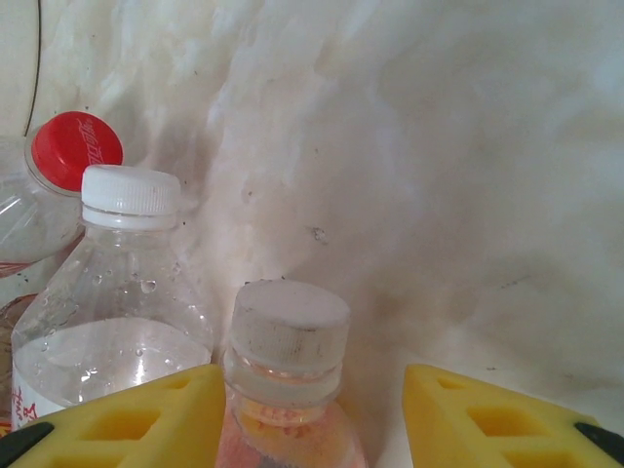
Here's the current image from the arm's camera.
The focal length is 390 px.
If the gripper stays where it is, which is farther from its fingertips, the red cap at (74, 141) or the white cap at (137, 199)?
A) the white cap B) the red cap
B

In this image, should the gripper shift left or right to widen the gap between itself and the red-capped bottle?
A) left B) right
B

